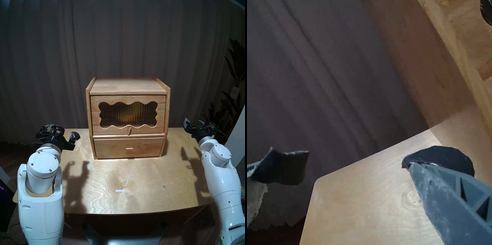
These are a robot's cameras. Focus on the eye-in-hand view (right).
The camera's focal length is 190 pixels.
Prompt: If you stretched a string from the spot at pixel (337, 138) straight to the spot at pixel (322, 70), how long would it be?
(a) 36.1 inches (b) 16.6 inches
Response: (b)

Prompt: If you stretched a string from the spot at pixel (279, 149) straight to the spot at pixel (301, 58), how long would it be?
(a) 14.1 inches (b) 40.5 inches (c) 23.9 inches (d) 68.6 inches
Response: (c)

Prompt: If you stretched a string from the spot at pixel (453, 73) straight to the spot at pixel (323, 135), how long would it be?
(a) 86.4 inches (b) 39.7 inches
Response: (b)

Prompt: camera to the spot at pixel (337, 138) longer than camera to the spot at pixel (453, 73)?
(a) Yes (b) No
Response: (a)

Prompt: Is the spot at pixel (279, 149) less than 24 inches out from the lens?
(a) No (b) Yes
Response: (a)

